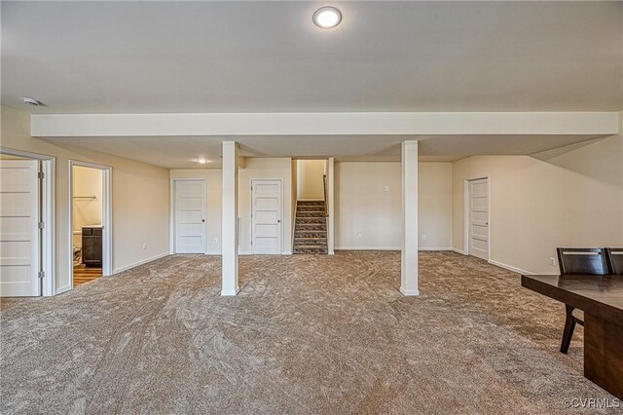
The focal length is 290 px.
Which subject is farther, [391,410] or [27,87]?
[27,87]

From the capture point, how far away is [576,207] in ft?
13.7

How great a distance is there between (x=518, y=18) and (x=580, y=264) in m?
2.05

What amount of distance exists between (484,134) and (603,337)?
2524 mm

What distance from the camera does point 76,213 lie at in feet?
21.5

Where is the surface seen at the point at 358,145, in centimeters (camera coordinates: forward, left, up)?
(436, -71, 93)

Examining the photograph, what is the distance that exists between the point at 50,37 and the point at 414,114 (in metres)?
3.51

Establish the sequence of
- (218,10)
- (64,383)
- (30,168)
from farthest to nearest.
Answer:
(30,168), (64,383), (218,10)

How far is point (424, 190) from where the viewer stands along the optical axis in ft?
26.3

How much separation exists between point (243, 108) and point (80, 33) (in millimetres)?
1710

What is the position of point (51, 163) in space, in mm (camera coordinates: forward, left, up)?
(4109, 3695, 628)

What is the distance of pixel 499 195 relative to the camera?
19.4 feet

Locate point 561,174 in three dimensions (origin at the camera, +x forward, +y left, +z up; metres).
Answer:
(4.45, -3.84, 0.50)

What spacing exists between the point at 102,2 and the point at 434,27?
2.02 m

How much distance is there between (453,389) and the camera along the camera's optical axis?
1982 millimetres

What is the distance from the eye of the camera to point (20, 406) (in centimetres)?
182

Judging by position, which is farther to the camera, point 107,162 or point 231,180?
point 107,162

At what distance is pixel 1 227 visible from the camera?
13.1 feet

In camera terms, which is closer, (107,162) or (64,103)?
(64,103)

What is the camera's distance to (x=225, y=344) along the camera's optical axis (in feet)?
8.63

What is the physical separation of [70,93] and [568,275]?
4954 mm

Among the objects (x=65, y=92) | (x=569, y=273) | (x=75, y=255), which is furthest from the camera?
(x=75, y=255)

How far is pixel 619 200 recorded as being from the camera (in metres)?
3.54
